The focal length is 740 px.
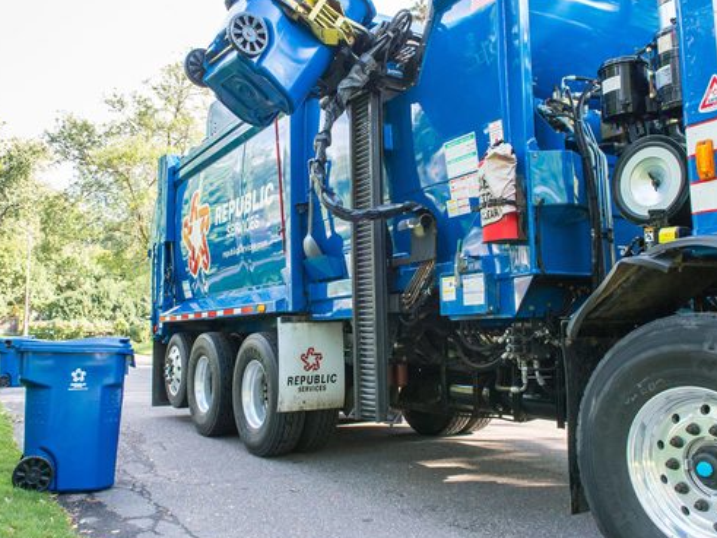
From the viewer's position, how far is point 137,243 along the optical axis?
94.1 ft

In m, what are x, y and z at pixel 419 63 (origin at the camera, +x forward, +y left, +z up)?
(4.88, -0.41, 1.36)

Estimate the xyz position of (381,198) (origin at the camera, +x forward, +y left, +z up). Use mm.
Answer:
(5037, -159, 484)

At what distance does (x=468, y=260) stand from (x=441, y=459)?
252 cm

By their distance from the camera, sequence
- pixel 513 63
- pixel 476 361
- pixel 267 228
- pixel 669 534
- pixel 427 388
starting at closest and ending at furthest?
1. pixel 669 534
2. pixel 513 63
3. pixel 476 361
4. pixel 427 388
5. pixel 267 228

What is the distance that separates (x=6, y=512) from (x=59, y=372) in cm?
100

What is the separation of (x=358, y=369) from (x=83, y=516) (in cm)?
196

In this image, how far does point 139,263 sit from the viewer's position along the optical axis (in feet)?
94.1

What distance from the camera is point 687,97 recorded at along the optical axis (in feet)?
9.78

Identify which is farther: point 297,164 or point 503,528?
point 297,164

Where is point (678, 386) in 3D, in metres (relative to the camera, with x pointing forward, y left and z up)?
(2.79, -1.19, -0.44)

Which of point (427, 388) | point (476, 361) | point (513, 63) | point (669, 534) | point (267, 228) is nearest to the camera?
point (669, 534)

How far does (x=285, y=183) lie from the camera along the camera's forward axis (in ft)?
21.2

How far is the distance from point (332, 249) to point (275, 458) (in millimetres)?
1904

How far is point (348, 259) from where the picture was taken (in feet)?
18.5

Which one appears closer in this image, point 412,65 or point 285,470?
point 412,65

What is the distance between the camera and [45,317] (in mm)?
42176

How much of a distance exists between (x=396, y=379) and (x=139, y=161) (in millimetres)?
23262

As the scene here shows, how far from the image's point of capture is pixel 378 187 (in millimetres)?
5028

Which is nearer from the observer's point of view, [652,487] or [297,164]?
[652,487]

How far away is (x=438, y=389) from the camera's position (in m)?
5.65

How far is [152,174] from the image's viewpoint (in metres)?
28.0

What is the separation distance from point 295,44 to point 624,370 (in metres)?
3.11
